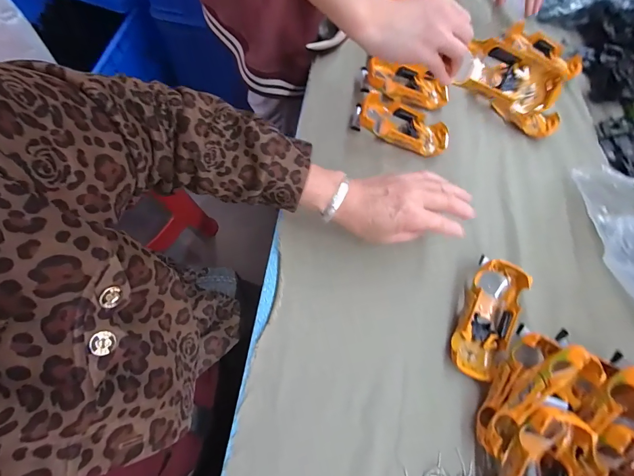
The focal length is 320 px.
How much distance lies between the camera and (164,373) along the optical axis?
9.42 inches

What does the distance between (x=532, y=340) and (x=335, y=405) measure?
218 mm

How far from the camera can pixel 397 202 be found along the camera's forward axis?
313mm

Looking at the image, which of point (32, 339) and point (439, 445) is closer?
point (32, 339)

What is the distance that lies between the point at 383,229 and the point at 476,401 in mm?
211

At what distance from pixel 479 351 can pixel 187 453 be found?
1.099 ft

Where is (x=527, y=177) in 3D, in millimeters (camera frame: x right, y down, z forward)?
(306, -88, 462)

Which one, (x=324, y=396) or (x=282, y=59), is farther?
(x=282, y=59)

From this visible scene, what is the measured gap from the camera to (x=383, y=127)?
0.464m

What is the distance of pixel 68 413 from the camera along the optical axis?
0.168 metres

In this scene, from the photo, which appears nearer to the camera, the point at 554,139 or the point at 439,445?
the point at 439,445

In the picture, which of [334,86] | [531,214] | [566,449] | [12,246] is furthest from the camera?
[334,86]

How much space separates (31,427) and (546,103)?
0.496m

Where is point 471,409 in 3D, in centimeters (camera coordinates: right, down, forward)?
(16.4, 18.1, 33.6)

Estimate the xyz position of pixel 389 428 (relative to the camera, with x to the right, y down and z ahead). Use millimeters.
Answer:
(75, 195, 325)

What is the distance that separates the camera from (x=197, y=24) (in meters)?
1.036

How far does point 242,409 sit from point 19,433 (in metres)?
0.199

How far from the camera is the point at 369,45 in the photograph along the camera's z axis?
305mm

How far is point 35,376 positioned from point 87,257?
0.211 ft

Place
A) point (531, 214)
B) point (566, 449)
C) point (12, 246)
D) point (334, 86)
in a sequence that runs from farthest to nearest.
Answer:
point (334, 86) > point (531, 214) > point (566, 449) > point (12, 246)

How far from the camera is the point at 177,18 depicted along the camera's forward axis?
1018mm

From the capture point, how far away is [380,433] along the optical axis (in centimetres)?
32.4

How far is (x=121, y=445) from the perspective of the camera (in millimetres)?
205
